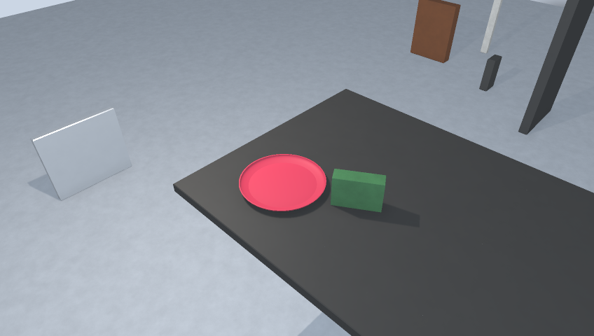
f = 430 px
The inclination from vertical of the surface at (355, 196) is 0 degrees.
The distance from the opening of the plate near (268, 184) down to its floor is 0.013 m.
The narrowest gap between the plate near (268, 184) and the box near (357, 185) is 0.023 m.
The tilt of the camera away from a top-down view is 51 degrees.
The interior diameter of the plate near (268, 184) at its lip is 0.231 m.
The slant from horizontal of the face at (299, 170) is 0 degrees.
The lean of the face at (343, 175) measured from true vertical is 90 degrees.
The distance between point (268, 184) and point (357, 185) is 0.256 m.
